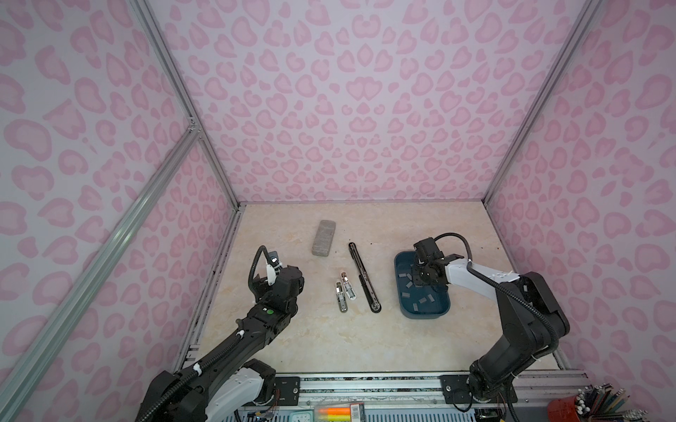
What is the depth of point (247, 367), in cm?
65.1
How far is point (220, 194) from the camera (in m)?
1.17
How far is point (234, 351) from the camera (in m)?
0.50
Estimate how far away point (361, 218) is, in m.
1.17
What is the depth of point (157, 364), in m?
0.77
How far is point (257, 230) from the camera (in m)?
1.14
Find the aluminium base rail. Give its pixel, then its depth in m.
(287, 389), 0.749 m
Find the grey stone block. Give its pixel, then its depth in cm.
(323, 242), 105.1 cm
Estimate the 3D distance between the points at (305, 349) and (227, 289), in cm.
36.1
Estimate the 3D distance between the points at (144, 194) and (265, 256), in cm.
37.8
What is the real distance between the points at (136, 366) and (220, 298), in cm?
29.1
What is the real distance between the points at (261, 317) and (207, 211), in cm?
64.9
